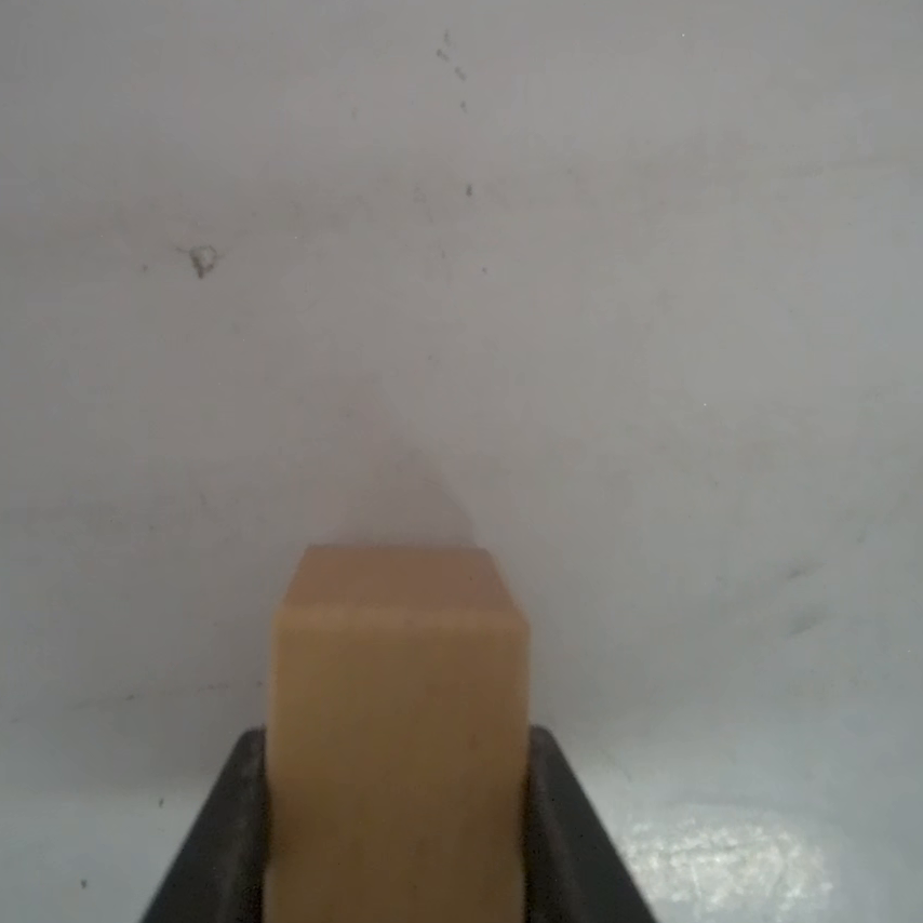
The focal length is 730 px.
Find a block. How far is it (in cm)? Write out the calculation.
Pixel: (397, 735)
Opposite edges: (268, 785), (525, 789)
Apparent size = sqrt((525 - 268)^2 + (789 - 785)^2) = 257 px
Physical size: about 2.9 cm
Depth = focal length * physical size / apparent size = 730 * 2.9 / 257 = 8.2 cm
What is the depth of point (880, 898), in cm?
11.5
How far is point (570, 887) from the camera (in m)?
0.07
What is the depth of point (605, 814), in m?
0.12
